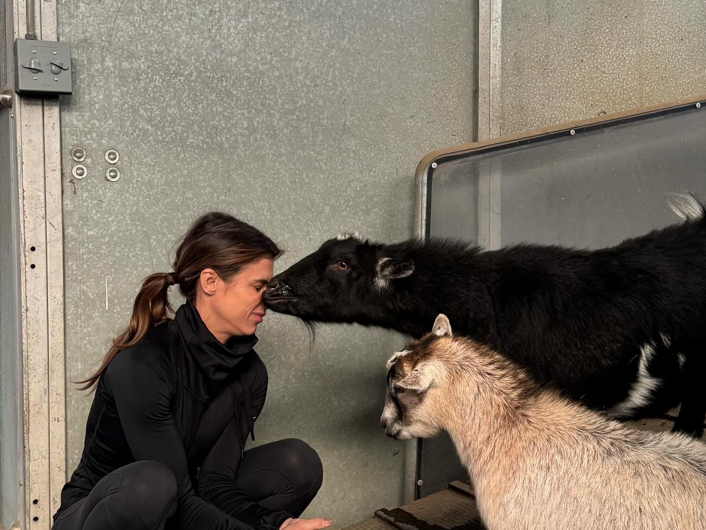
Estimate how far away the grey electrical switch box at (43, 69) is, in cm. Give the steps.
Endpoints: (15, 66), (71, 66)
Actual size ~ 20.2 cm
Apparent size = 71 - 15 = 56 px
Focal length ~ 870 px
Distance from the camera = focal length * actual size / apparent size = 870 * 20.2 / 56 = 313.8 cm
